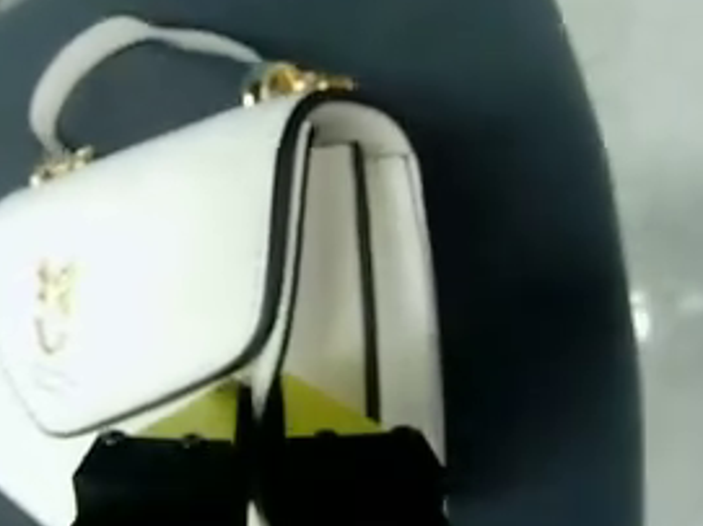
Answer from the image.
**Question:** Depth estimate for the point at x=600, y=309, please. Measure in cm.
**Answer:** 18.5 cm.

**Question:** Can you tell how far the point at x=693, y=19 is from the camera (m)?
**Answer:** 0.797 m.

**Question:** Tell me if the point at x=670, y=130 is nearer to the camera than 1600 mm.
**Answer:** Yes.

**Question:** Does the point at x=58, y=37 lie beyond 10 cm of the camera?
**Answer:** Yes.

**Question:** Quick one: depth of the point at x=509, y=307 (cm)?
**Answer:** 19.5 cm.

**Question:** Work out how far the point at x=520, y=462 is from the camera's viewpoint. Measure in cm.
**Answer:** 18.9 cm.

